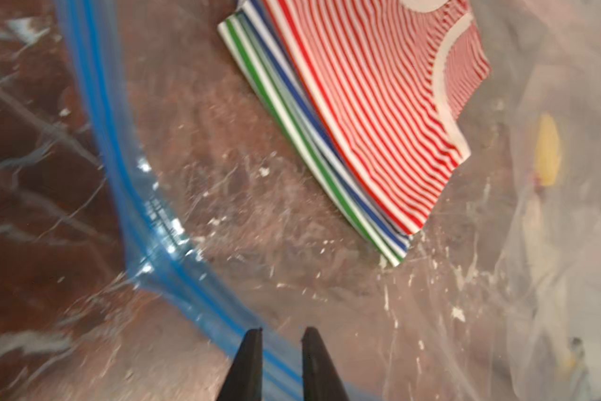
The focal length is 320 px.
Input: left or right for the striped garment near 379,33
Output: right
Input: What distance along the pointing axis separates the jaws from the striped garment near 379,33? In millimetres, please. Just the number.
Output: 188
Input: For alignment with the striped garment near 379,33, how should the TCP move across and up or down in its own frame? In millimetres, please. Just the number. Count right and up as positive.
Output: 72, 63
